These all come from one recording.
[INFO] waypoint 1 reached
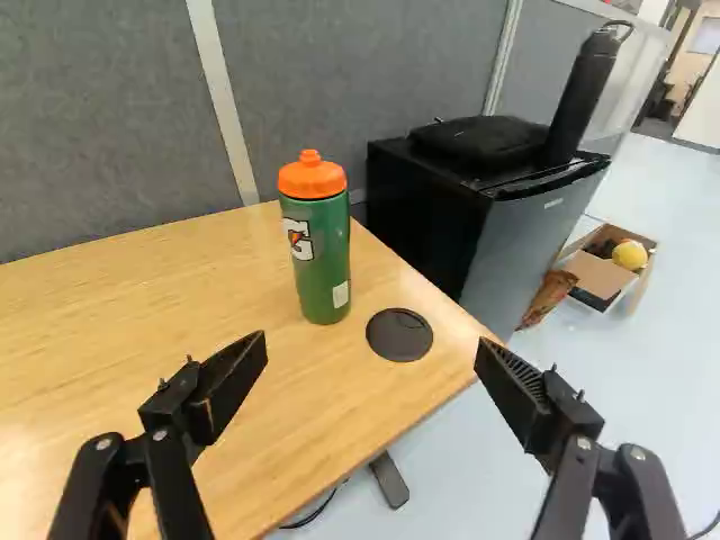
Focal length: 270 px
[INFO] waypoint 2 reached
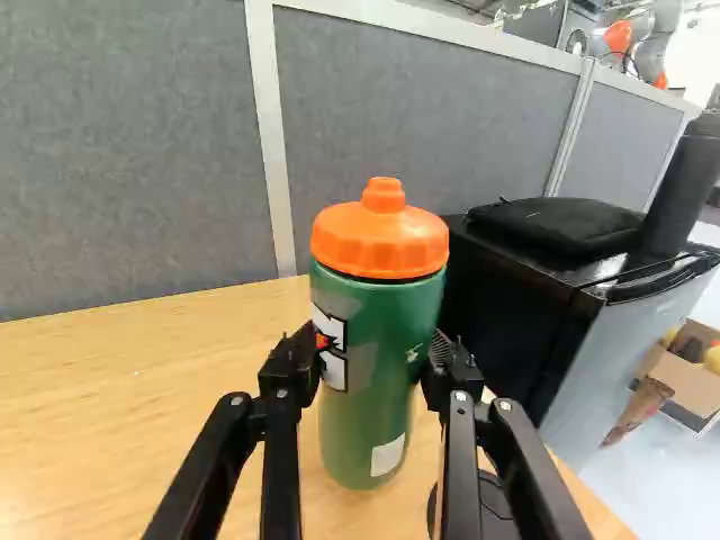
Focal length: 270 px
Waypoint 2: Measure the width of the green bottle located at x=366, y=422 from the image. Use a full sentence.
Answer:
The real width of the green bottle located at x=366, y=422 is roughly 5.7 cm.
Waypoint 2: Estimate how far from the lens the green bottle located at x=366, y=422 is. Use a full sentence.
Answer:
The camera depth at the green bottle located at x=366, y=422 is 15.4 cm.
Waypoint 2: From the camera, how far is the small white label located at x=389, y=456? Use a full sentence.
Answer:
The estimated depth of the small white label located at x=389, y=456 from the camera is 17.9 cm.
